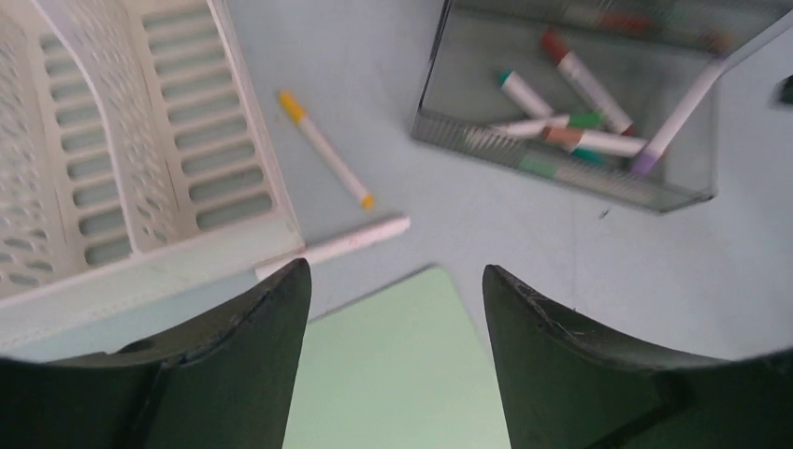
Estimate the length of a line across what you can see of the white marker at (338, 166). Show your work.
Real span ≈ 12.6 cm
Opposite edges: (279, 92), (371, 207)
Apparent span = √((371 − 279)² + (207 − 92)²) = 147 px
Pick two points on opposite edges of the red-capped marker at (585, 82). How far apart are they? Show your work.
Real span ≈ 12.1 cm
Opposite edges: (543, 34), (629, 134)
Apparent span = √((629 − 543)² + (134 − 34)²) = 132 px
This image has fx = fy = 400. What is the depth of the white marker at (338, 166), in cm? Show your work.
Distance = focal length × real span / apparent span = 400 × 12.6 / 147 = 34.3 cm
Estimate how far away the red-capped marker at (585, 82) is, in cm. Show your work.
Distance = focal length × real span / apparent span = 400 × 12.1 / 132 = 36.7 cm
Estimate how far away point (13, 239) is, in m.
0.248
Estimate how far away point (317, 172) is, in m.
0.331
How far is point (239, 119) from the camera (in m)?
0.332
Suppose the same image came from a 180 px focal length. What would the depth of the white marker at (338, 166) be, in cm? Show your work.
Distance = focal length × real span / apparent span = 180 × 12.6 / 147 = 15.4 cm
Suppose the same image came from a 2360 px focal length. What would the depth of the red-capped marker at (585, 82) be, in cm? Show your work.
Distance = focal length × real span / apparent span = 2360 × 12.1 / 132 = 216.3 cm
